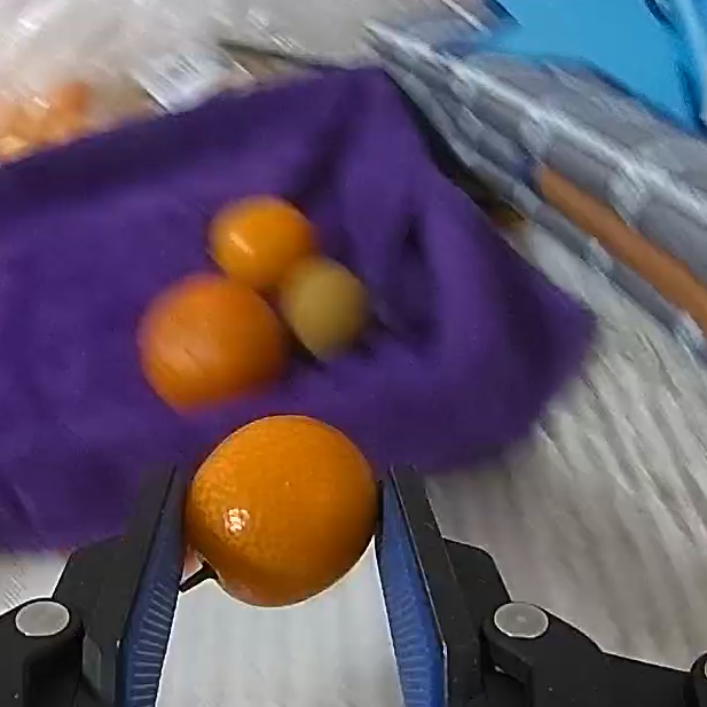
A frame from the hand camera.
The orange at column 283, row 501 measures 3.0 cm across.
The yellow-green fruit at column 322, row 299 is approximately 2.9 cm in width.
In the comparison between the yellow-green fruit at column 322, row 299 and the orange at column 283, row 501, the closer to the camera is the orange.
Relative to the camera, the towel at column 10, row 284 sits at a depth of 30.6 cm.
